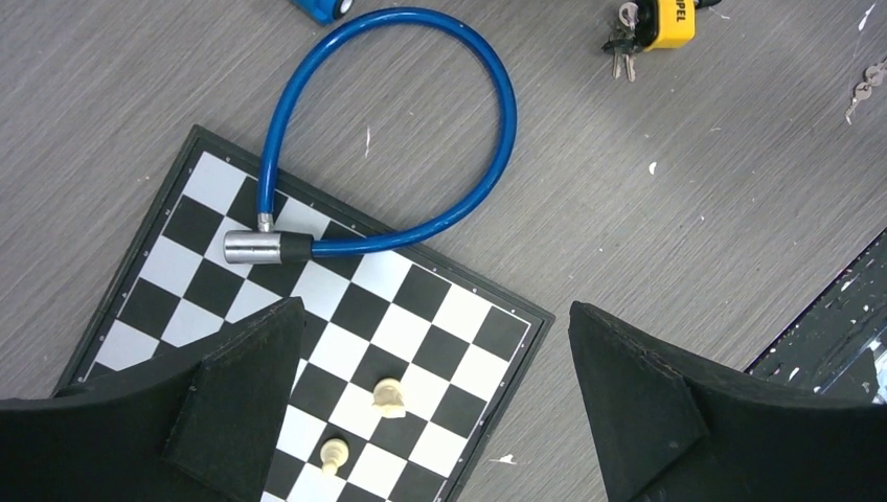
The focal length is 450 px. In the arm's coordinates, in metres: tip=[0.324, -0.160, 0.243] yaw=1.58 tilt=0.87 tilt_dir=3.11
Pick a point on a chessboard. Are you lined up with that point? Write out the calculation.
Chessboard: at (414, 323)
Where the gripper would land, going straight down: (424, 274)
Gap right in the picture ~ -0.007 m
Gap up in the picture ~ -0.039 m
Picture right, in the arm's axes = (cos(yaw), sin(yaw)) = (cos(1.58), sin(1.58)) = (-0.009, 1.000)
Picture up, in the arm's axes = (-sin(yaw), cos(yaw)) = (-1.000, -0.009)
Move = gap right * picture right + gap up * picture up = -0.007 * (-0.009, 1.000) + (-0.039) * (-1.000, -0.009) = (0.039, -0.007) m
Goal = tip + move = (0.324, -0.160) + (0.039, -0.007) = (0.363, -0.167) m
Length of the move = sqrt(0.039**2 + (-0.007)**2) = 0.040 m
Lined up (within 0.02 m)? 0.040 >= 0.02, so no
